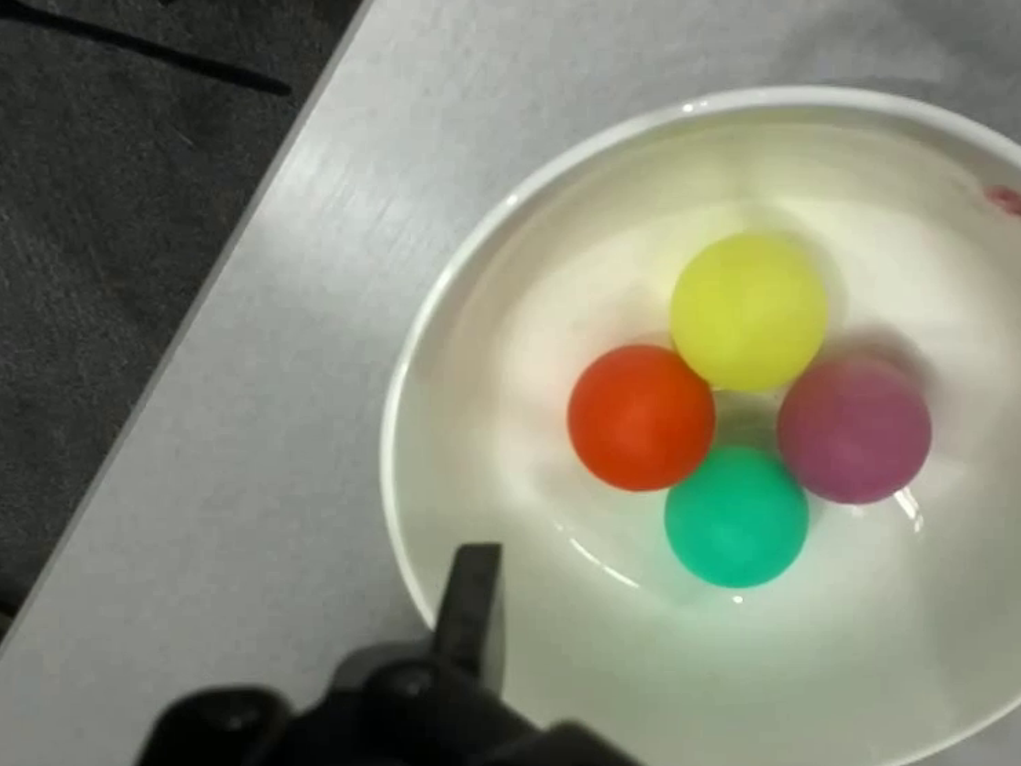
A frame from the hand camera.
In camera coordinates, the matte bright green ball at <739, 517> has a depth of 26.8 centimeters.
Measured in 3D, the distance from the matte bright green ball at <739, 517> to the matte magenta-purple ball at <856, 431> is 3.7 centimeters.
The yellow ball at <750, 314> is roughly 3.9 centimeters across.
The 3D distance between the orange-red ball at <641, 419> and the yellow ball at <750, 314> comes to 3.8 centimeters.
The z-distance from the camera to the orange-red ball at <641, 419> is 25.9 centimeters.
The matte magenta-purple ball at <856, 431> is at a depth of 25.7 centimeters.
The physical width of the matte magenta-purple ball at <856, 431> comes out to 3.9 centimeters.
